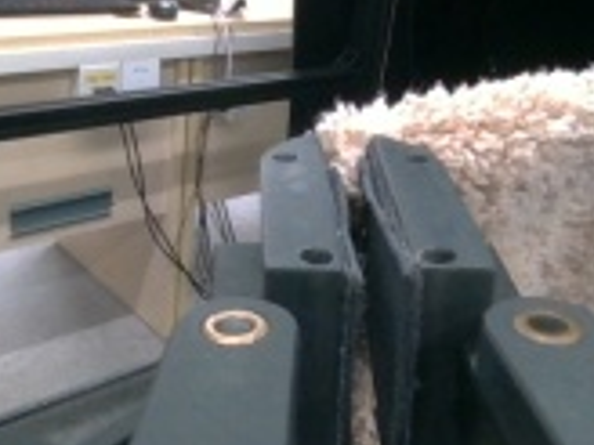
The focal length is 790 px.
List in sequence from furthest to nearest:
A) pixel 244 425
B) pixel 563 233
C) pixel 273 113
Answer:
pixel 273 113, pixel 563 233, pixel 244 425

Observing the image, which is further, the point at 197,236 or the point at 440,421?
the point at 197,236

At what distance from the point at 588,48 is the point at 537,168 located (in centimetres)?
125.2

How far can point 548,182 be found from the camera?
15.5cm

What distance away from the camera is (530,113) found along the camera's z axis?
0.153 meters

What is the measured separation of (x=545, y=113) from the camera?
0.504 feet

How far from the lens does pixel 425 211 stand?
0.090 metres

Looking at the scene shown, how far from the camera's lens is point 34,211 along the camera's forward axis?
4.841ft

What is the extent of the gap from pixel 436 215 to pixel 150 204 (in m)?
1.594

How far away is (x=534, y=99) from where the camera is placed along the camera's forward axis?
156 millimetres

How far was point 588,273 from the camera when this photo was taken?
16.8cm

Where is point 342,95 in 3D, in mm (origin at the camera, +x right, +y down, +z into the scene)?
(83, -238, 1458)

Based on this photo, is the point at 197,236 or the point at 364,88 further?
the point at 197,236

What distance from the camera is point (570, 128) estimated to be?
0.153 m

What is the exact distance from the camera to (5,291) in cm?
192.2

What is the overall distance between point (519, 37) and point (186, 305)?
92.6 centimetres

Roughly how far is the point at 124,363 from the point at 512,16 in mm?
1066

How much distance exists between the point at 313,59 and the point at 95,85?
40.0cm

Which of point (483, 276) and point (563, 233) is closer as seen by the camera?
point (483, 276)

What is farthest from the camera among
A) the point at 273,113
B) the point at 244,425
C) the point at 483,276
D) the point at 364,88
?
the point at 273,113

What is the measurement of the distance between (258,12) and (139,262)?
644 millimetres

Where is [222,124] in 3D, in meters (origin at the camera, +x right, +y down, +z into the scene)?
(-0.159, -0.210, 1.663)

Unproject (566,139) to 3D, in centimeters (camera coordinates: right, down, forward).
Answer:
(5.2, -1.6, 15.3)
